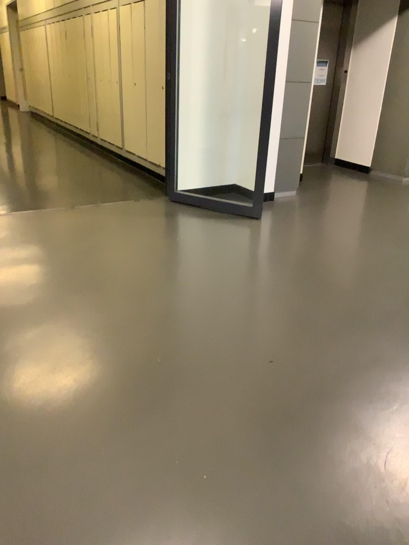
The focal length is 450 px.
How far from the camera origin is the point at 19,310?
2.36 meters

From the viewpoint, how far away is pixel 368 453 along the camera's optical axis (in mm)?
1551

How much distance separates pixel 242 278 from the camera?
280 cm

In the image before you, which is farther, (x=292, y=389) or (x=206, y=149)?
(x=206, y=149)

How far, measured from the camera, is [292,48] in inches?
159

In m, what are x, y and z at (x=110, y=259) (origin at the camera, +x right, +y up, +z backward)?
(-0.62, 0.05, -3.02)

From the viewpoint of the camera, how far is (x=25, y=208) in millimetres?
3986

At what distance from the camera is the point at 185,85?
162 inches

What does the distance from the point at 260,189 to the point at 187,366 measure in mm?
2705

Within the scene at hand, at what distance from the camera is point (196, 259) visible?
3062 mm

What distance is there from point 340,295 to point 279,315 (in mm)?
457

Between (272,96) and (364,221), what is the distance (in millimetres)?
1399

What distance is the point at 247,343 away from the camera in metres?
2.17

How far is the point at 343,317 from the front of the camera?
240 centimetres

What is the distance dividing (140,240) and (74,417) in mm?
1860

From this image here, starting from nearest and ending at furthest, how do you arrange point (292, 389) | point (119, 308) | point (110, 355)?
point (292, 389)
point (110, 355)
point (119, 308)

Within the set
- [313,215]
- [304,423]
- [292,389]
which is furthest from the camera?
[313,215]

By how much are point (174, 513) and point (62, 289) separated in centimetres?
158

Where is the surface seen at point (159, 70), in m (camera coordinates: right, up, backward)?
(-0.45, 2.03, -4.70)

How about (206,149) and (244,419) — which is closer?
(244,419)

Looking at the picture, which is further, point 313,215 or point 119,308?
point 313,215

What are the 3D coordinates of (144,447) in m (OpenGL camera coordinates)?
(-0.20, -0.61, -1.55)

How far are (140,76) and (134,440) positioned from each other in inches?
169
